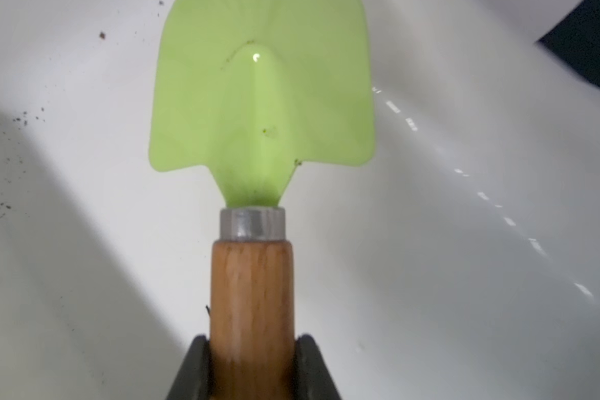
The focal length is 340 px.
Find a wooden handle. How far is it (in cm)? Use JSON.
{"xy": [251, 315], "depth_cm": 7.0}
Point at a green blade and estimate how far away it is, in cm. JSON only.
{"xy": [261, 85], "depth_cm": 10.0}
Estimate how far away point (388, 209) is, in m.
0.18
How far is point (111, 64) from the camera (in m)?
0.19
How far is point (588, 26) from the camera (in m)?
0.20
